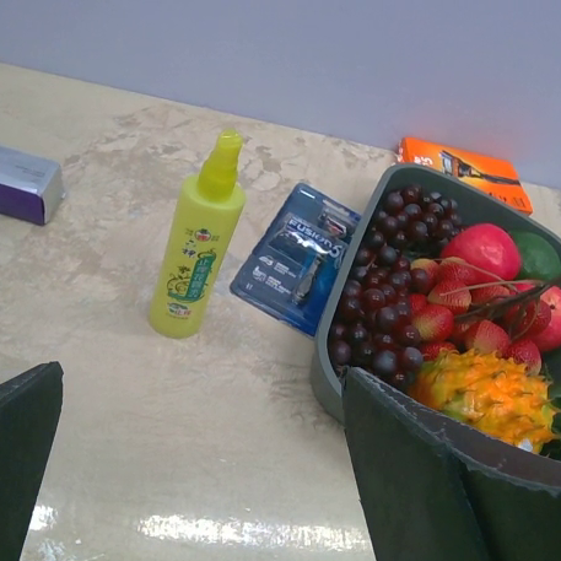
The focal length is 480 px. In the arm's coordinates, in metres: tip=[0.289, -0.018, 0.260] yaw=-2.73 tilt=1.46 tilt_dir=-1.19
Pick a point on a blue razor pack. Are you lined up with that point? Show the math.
Blue razor pack: at (285, 279)
Where the gripper would land if it went straight down: (137, 523)
Error right in the picture ≈ 0.129 m
Error up in the picture ≈ 0.238 m
Picture right, in the arm's axes = (cos(yaw), sin(yaw)) = (cos(-2.73), sin(-2.73)) = (-0.916, -0.400)
Picture up, in the arm's axes = (-sin(yaw), cos(yaw)) = (0.400, -0.916)
Move = error right × picture right + error up × picture up = 0.129 × (-0.916, -0.400) + 0.238 × (0.400, -0.916) = (-0.023, -0.270) m
New position = tip + move = (0.289, -0.018) + (-0.023, -0.270) = (0.266, -0.288) m
Distance to move = √((-0.023)² + (-0.270)²) = 0.271 m
Lined up (within 0.02 m)? 0.271 ≥ 0.02, so no
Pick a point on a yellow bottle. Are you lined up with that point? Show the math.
Yellow bottle: at (211, 201)
Where the gripper would land if it went straight down: (137, 523)
Error right in the picture ≈ 0.017 m
Error up in the picture ≈ 0.159 m
Picture right, in the arm's axes = (cos(yaw), sin(yaw)) = (cos(-2.73), sin(-2.73)) = (-0.916, -0.400)
Picture up, in the arm's axes = (-sin(yaw), cos(yaw)) = (0.400, -0.916)
Move = error right × picture right + error up × picture up = 0.017 × (-0.916, -0.400) + 0.159 × (0.400, -0.916) = (0.048, -0.152) m
New position = tip + move = (0.289, -0.018) + (0.048, -0.152) = (0.337, -0.170) m
Distance to move = √(0.048² + (-0.152)²) = 0.159 m
Lined up (within 0.02 m)? 0.159 ≥ 0.02, so no
